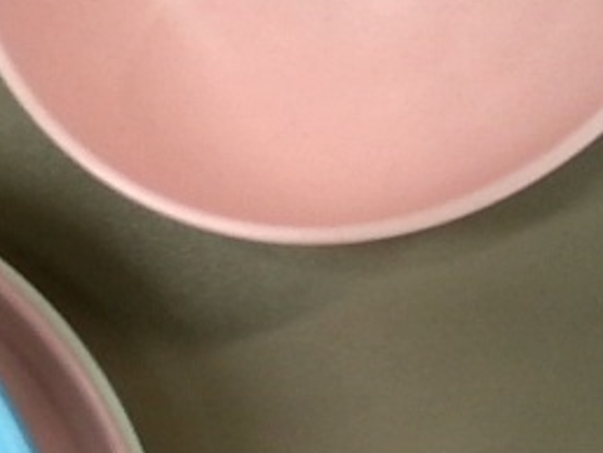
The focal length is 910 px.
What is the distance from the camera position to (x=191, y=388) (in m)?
0.22

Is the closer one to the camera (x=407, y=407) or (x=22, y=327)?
(x=22, y=327)

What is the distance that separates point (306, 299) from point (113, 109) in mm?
64

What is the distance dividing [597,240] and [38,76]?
12.3 centimetres

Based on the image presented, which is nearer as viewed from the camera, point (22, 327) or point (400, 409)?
point (22, 327)

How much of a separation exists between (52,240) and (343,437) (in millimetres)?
85

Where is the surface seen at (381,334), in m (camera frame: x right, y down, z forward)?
(0.018, 0.025, 0.213)

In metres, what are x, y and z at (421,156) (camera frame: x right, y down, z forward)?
(0.023, -0.013, 0.189)

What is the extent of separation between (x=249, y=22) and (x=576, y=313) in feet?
0.31

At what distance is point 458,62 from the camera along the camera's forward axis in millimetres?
198

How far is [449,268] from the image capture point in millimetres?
212

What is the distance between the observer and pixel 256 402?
0.21m

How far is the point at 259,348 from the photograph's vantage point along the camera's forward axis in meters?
0.21

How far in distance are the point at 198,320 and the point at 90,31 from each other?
0.230 feet

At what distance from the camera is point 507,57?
0.631ft

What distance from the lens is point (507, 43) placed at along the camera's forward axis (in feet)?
0.64

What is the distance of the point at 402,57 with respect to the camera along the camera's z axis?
0.20m

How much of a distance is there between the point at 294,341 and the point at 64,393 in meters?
0.06

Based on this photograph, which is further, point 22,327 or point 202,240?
point 202,240

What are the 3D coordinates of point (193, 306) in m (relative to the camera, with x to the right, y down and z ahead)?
(-0.026, 0.019, 0.217)

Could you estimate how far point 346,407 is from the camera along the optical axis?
0.699ft
